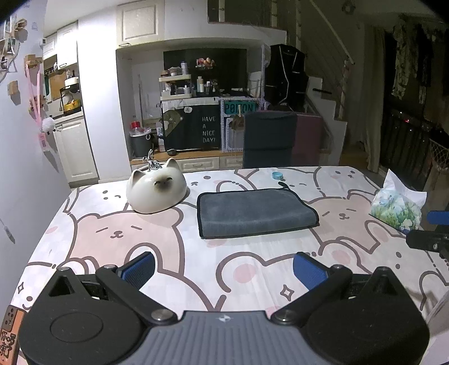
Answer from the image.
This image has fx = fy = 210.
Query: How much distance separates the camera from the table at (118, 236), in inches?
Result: From where the picture was taken, the table at (118, 236) is about 19 in away.
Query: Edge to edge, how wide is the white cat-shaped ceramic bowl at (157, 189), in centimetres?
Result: A gripper closing on the white cat-shaped ceramic bowl at (157, 189) needs an opening of about 12 cm.
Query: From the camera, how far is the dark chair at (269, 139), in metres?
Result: The camera is separated from the dark chair at (269, 139) by 1.33 m.
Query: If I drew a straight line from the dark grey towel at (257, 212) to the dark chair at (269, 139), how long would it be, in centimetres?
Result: The estimated distance from the dark chair at (269, 139) to the dark grey towel at (257, 212) is 94 cm.
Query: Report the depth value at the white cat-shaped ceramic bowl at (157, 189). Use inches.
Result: From the lens, the white cat-shaped ceramic bowl at (157, 189) is about 21 in away.
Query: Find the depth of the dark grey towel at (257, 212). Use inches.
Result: The distance between the lens and the dark grey towel at (257, 212) is 21 in.
